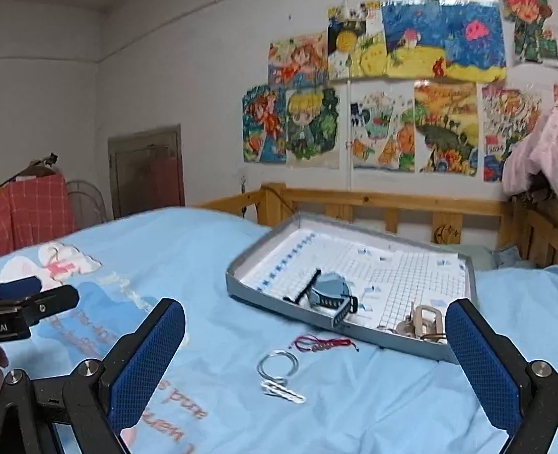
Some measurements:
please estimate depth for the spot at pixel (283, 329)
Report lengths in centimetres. 39.7 cm.
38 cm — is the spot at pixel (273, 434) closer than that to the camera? Yep.
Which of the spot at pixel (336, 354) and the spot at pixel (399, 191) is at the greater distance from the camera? The spot at pixel (399, 191).
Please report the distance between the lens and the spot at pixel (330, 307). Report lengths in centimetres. 37.9 cm.
